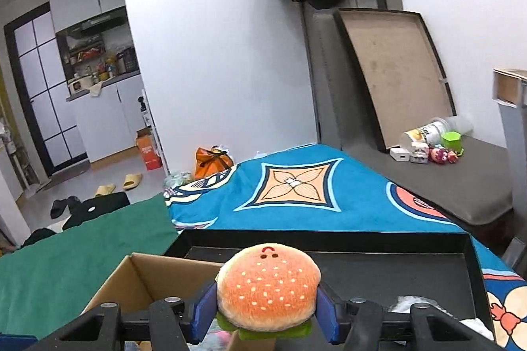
Q: Which is nearer in depth, the cardboard box at (x=163, y=276) or the orange plush burger at (x=268, y=291)?
A: the orange plush burger
Q: Measure how far the orange plush burger at (x=268, y=291) and the cardboard box at (x=163, y=276) are from each other.
A: 20.5 centimetres
Q: How wide does the orange plush burger at (x=268, y=291) measure?
A: 4.3 centimetres
